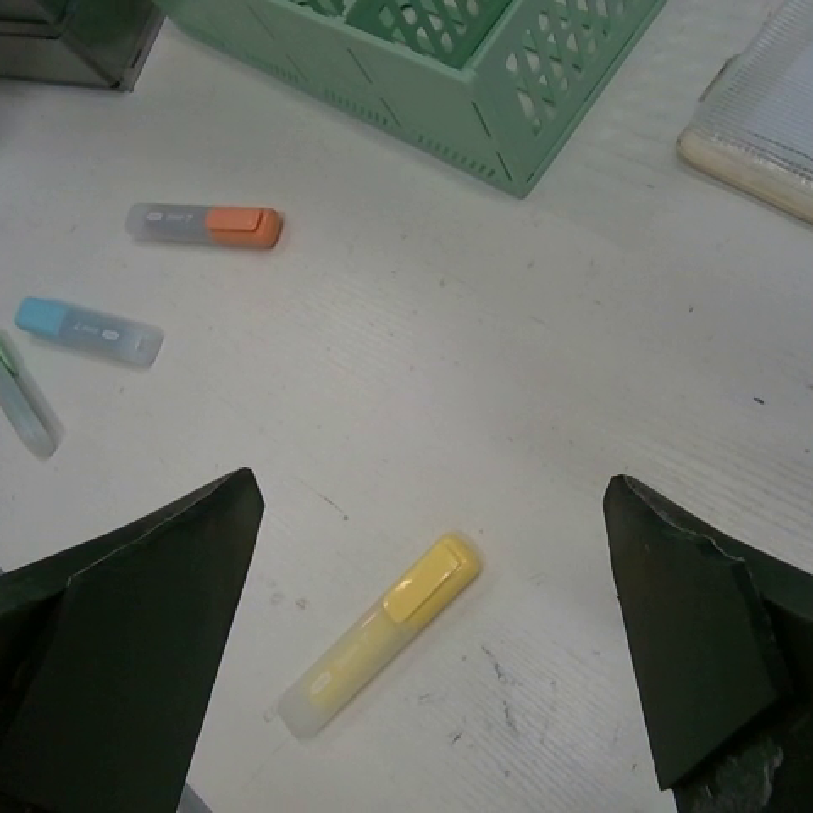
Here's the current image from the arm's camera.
Suppose the orange-capped highlighter at (246,227) leans over sideways onto the yellow highlighter at (449,566). Which side of the orange-capped highlighter at (246,227) should be propped, left or right, camera's view? Format: JSON
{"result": "right"}
Dragging the orange-capped highlighter at (246,227) to the right in the image: toward the centre or away from the centre? Format: JSON
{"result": "toward the centre"}
